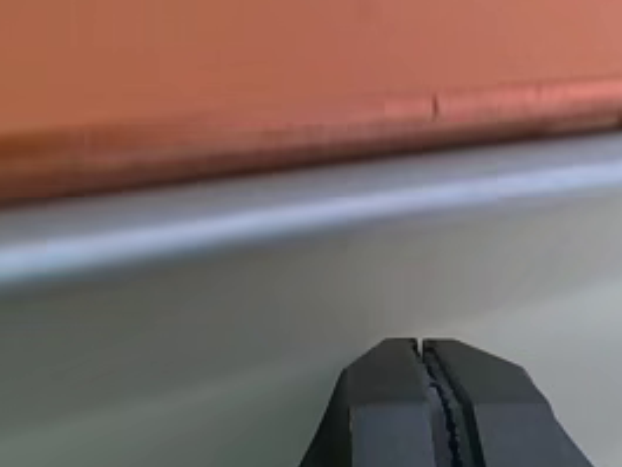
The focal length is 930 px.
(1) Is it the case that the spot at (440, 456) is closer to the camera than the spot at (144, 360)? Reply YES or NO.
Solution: YES.
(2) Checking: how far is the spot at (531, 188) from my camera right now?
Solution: 0.098 metres.
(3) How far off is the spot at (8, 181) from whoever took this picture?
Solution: Roughly 0.074 metres.
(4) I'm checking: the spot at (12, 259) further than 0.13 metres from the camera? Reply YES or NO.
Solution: NO.
